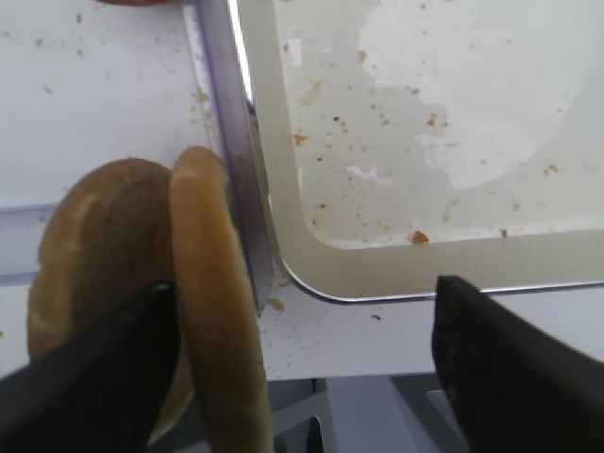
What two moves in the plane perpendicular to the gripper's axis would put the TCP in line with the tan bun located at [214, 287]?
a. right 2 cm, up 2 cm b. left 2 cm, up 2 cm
b.
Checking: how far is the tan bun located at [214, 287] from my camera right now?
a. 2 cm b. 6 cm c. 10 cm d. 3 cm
c.
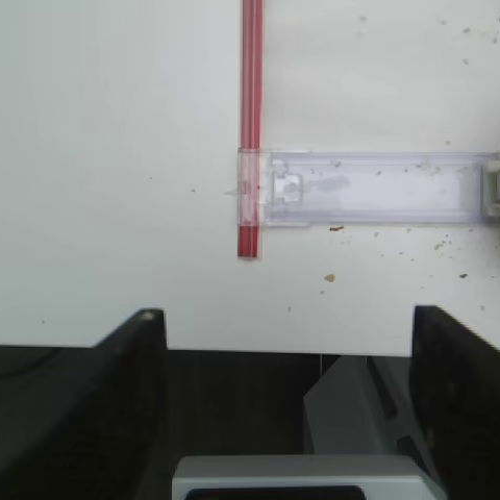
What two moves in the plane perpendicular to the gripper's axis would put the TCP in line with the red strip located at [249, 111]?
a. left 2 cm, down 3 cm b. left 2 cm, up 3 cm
b.
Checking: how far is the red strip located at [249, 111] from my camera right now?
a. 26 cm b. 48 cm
a.
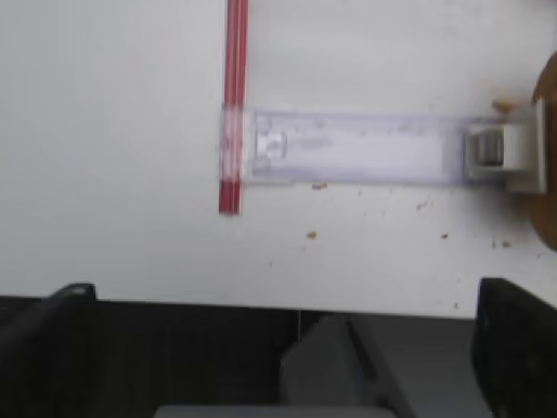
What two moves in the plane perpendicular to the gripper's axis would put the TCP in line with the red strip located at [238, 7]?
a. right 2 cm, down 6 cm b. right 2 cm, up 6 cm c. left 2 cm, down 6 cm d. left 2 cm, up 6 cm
d.
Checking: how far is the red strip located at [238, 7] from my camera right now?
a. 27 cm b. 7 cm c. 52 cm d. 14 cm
a.
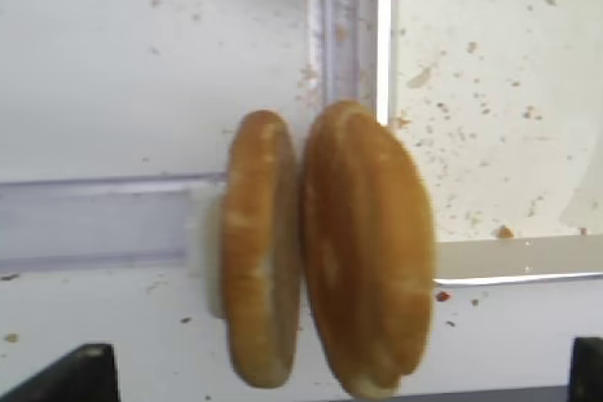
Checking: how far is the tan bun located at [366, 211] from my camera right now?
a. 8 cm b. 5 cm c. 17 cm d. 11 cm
c.
